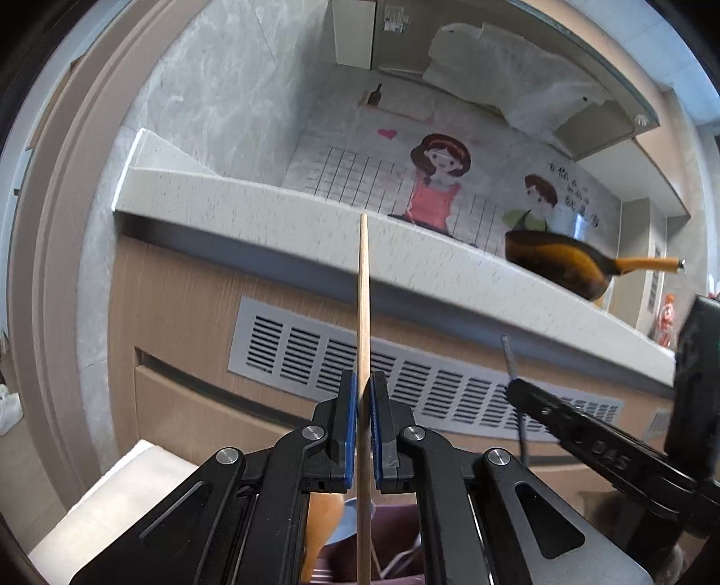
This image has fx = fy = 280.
Find a dark brown-orange frying pan. Give the pixel, then the depth in centimetres. Format: JSON
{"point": [558, 265], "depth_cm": 46.5}
How far apart are the white speckled stone countertop at pixel x=279, y=212 and the spot at x=384, y=334 in real space, point to point in centimetres? Format: JSON
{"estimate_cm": 14.8}
how far away is the spot at x=461, y=361 from the camera in this shot
Use centimetres. Format: JSON
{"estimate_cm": 26.8}
